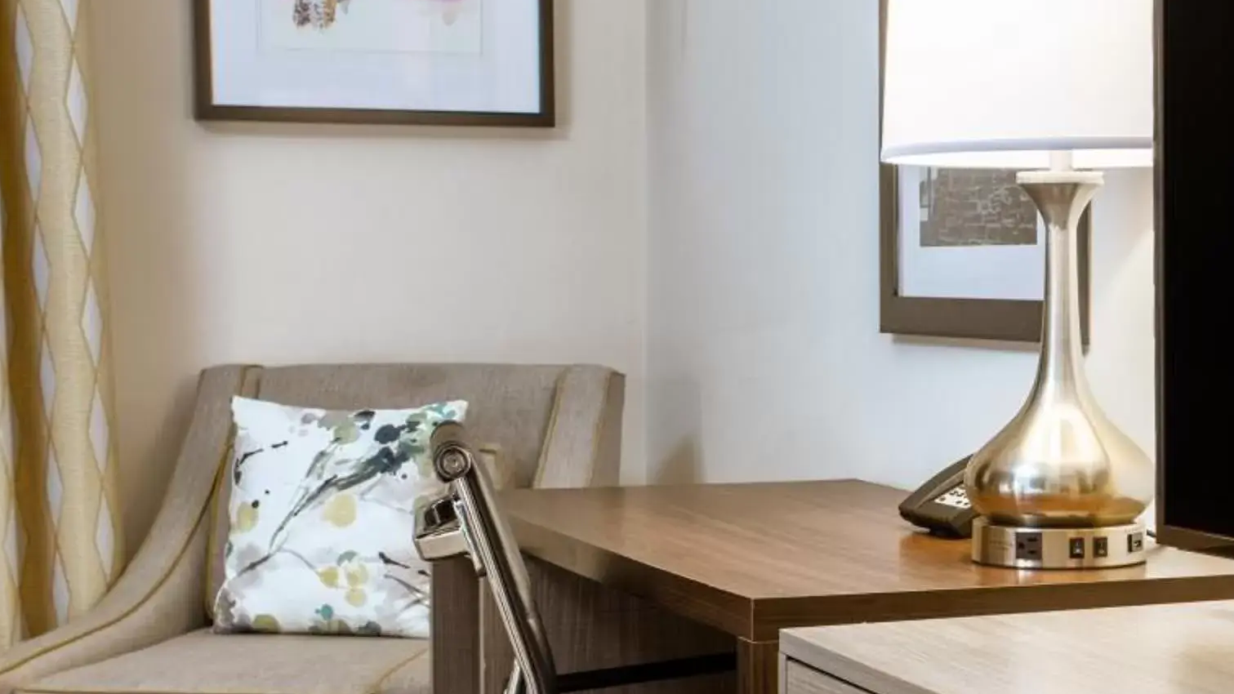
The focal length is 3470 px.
Measure how far the floral throw pillow at [327, 518] and the table lamp at [1055, 117] are from each other. Give it in meters.
Answer:
A straight line from the floral throw pillow at [327, 518] to the table lamp at [1055, 117] would be 1.77 metres long.
Which is further off, the floral throw pillow or the table lamp?
Answer:
Between the floral throw pillow and the table lamp, the greater distance from the camera belongs to the floral throw pillow.
Give me the range from the camera to the spot at [27, 361]. Give it in meters.
Answer:
The camera depth at the spot at [27, 361] is 4.74 metres.
Between the spot at [402, 166] and the spot at [27, 361], what's the distance, in meters?
Answer:
The actual distance between the spot at [402, 166] and the spot at [27, 361] is close to 0.63 metres.
distance from camera to the spot at [278, 318], in meters?
Answer:
The spot at [278, 318] has a depth from the camera of 5.03 metres.
